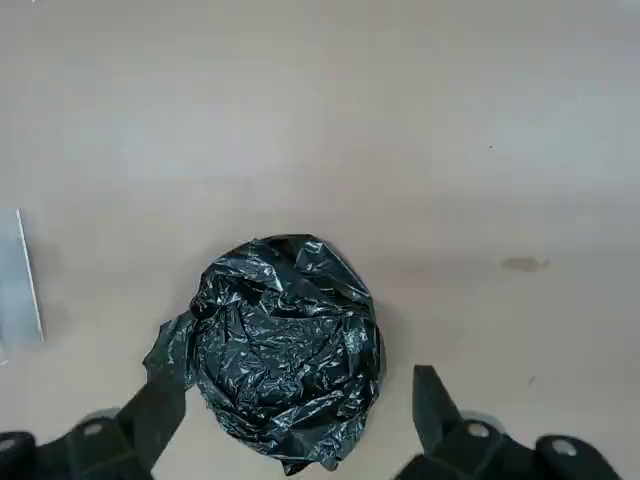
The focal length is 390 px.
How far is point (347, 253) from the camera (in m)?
0.62
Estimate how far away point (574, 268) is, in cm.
61.5
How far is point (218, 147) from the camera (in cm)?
59.7
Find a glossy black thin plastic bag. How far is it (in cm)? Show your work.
Location: (276, 339)
Edge pixels: (200, 281), (370, 405)
Size in pixels = √((370 − 200)² + (405 − 281)²) = 210 px
Actual size ≈ 32.8 cm
Depth = focal length × actual size / size in pixels = 390 × 32.8 / 210 = 60.9 cm
